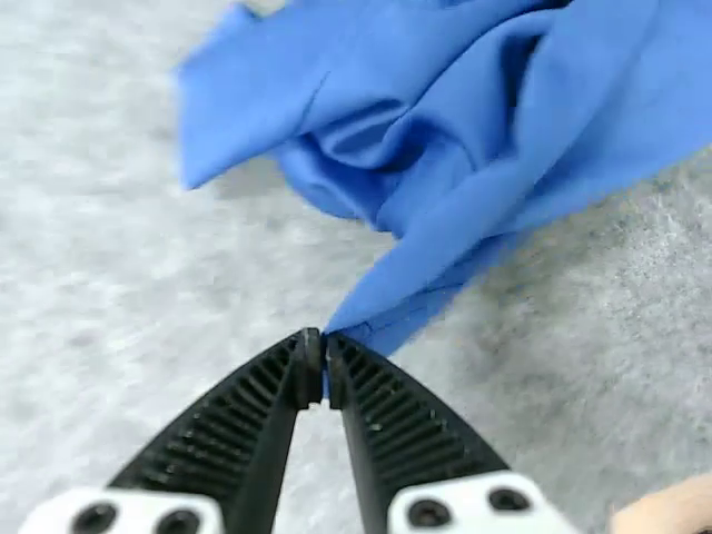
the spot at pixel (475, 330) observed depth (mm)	214
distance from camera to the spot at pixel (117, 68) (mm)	222
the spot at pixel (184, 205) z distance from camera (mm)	222
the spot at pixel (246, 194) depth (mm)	219
